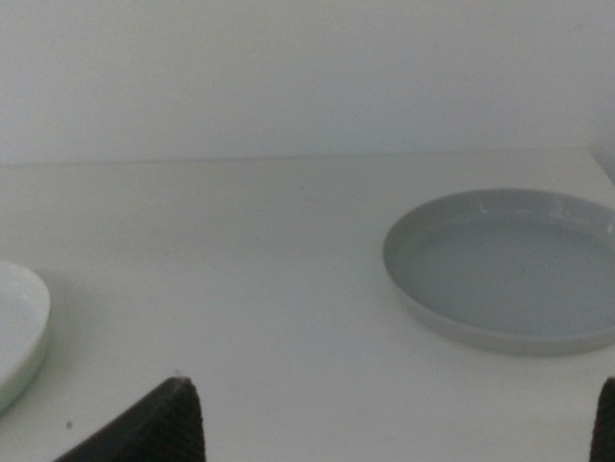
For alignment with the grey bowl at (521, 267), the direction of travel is right.
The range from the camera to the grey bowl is 44 cm.
